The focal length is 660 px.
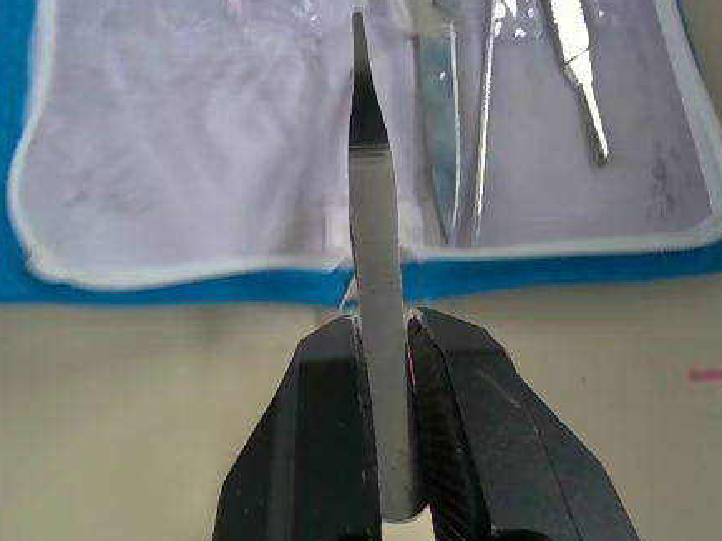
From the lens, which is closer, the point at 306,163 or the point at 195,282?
the point at 195,282

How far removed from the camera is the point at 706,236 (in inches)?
6.38

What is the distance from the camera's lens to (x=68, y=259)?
0.13 m

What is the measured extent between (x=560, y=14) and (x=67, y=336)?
0.15 m

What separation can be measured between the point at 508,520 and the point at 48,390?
0.362 feet

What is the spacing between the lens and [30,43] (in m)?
0.15

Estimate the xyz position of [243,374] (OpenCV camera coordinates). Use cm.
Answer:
(-2.6, 2.3, 14.2)

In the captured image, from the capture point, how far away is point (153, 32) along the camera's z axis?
0.511 ft

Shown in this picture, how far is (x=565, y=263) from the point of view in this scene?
0.523 ft

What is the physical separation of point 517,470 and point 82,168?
11.1 cm

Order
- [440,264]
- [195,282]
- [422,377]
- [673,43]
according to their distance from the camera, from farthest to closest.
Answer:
[673,43]
[440,264]
[195,282]
[422,377]

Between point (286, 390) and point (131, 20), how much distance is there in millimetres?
119

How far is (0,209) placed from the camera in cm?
13.5

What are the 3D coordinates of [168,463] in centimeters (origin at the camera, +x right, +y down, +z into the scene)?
(-4.0, 4.1, 13.5)

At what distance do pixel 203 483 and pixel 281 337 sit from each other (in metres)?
0.04

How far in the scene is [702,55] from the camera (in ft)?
0.62

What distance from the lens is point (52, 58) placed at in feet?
0.49

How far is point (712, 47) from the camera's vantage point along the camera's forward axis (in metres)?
0.19

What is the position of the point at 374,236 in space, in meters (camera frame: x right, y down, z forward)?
(0.002, -0.005, 0.094)

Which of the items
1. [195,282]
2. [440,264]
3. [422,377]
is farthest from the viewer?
[440,264]

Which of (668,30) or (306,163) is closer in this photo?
(306,163)

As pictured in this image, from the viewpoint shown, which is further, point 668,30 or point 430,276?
point 668,30

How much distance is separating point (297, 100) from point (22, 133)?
0.210 ft
